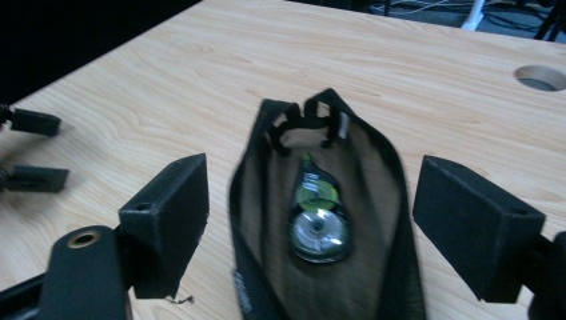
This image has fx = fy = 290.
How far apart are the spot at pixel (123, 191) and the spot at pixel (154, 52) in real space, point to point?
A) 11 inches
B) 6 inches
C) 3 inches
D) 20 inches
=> A
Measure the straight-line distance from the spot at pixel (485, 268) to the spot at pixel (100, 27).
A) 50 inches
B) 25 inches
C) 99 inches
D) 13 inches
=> B
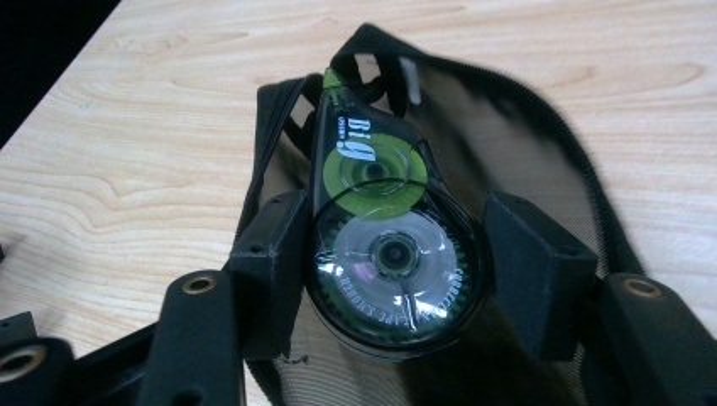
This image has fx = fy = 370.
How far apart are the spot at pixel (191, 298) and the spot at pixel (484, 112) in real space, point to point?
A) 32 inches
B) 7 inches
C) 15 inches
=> B
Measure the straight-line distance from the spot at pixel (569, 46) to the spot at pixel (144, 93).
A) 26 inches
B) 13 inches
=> B
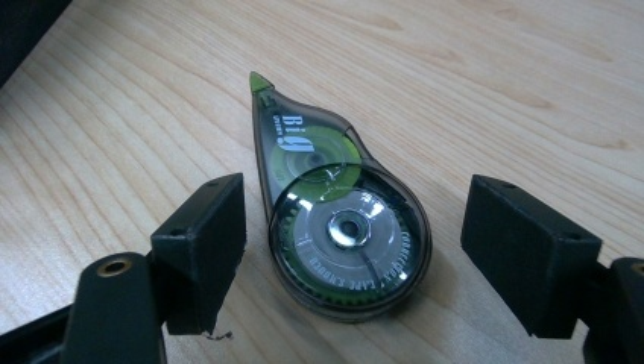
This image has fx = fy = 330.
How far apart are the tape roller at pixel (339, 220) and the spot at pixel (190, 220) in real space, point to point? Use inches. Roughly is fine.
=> 2 inches
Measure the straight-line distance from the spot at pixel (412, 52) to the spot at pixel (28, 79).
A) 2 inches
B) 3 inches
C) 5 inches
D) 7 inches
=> D
